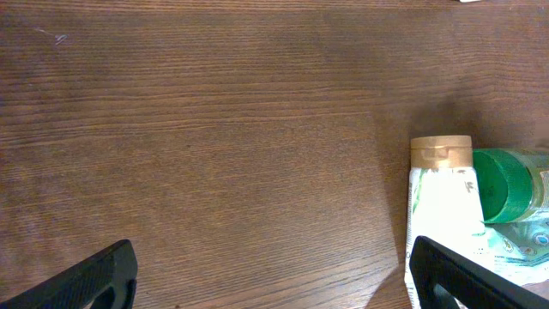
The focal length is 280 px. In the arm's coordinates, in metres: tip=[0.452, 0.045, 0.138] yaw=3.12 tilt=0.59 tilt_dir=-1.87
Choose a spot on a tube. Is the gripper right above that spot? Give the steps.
Tube: pixel (442, 206)
Going straight down, the gripper lands at: (242, 212)
Gap right in the image ≈ 0.163 m
Gap up in the image ≈ 0.008 m
Image right, in the arm's axes = (cos(yaw), sin(yaw)) = (cos(3.12), sin(3.12)) = (-1.000, 0.022)
Image up, in the arm's axes = (-sin(yaw), cos(yaw)) = (-0.022, -1.000)
Move = gap right × image right + gap up × image up = 0.163 × (-1.000, 0.022) + 0.008 × (-0.022, -1.000) = (-0.163, -0.004) m
New position = tip + move = (0.452, 0.045) + (-0.163, -0.004) = (0.289, 0.041) m
Length of the move = √((-0.163)² + (-0.004)²) = 0.163 m
Lined up (within 0.02 m)? 0.163 ≥ 0.02, so no
